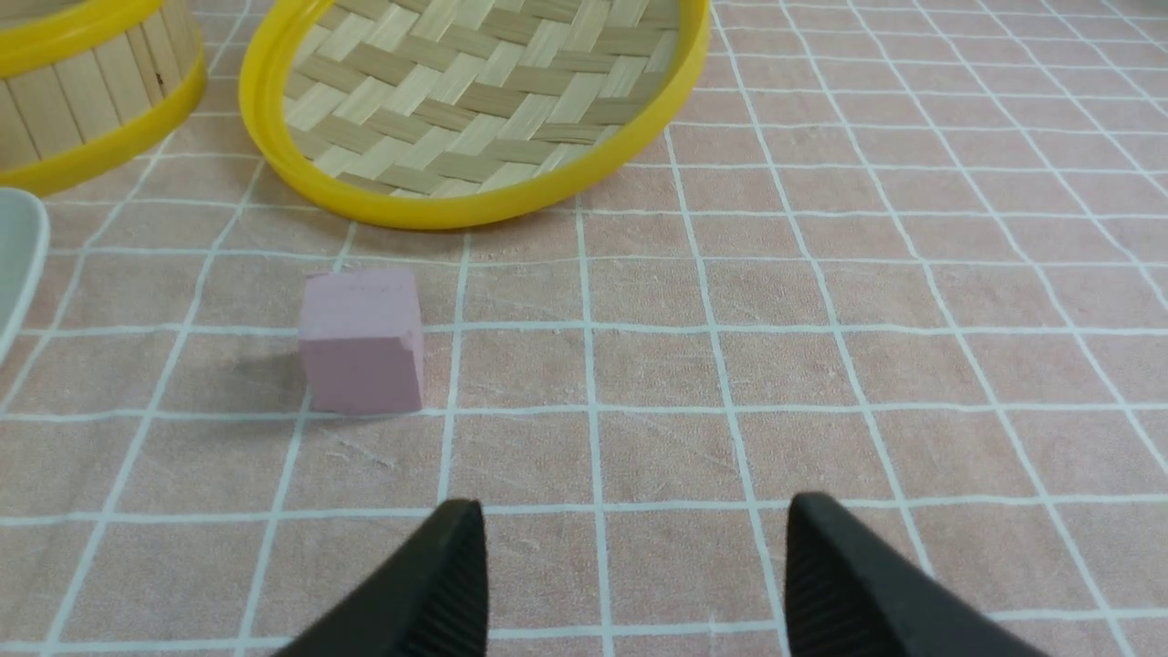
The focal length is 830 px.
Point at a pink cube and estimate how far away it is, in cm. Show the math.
Position in the image: (359, 313)
Edges: (356, 271), (365, 414)
Apparent span = sqrt((365 - 356)^2 + (414 - 271)^2) = 143 px
Actual span ≈ 4.8 cm
Distance = focal length * actual span / apparent span = 830 * 4.8 / 143 = 27.9 cm
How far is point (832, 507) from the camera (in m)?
0.110
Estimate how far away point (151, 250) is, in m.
0.333
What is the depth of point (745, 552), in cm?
24.5
